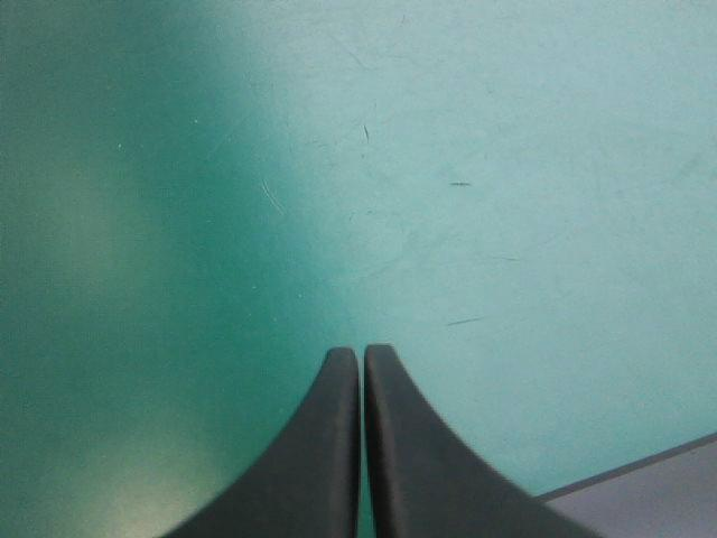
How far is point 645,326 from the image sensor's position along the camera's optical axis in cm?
22.5

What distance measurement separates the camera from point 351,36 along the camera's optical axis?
11.03 inches

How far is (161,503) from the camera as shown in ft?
0.690

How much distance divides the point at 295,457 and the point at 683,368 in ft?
0.652

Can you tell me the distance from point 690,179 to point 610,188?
0.035m

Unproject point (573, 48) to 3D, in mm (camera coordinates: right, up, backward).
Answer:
(106, 94, -272)

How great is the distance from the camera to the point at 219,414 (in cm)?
22.0

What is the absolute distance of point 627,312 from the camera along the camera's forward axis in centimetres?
22.7

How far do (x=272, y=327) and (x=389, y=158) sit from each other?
9.3 cm

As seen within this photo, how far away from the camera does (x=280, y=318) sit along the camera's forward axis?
0.232 metres

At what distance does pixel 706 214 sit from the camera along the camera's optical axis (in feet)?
0.787

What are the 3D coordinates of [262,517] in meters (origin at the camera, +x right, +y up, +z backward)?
(-0.010, -0.031, -0.062)

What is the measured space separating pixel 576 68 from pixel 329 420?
23.9 cm

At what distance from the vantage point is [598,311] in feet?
0.747

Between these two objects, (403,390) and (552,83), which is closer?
(403,390)

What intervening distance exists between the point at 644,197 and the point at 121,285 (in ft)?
0.753

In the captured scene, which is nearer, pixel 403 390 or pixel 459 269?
pixel 403 390

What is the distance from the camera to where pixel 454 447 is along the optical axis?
0.078 meters

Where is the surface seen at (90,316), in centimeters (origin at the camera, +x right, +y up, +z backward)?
(-11.1, -3.2, -23.6)

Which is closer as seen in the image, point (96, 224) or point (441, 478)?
point (441, 478)

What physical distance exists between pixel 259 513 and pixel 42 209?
23.6 cm
